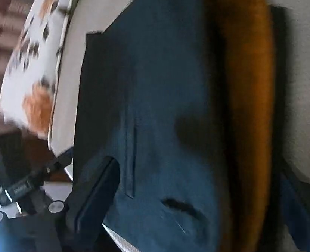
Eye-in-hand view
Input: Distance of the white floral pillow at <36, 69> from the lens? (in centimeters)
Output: 71.2 cm
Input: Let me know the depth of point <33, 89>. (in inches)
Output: 28.4 in
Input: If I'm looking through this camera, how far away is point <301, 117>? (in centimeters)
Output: 9.6 cm
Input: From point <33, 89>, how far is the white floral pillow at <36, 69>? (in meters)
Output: 0.067 m
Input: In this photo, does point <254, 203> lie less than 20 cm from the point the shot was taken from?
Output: yes
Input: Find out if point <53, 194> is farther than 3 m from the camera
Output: no
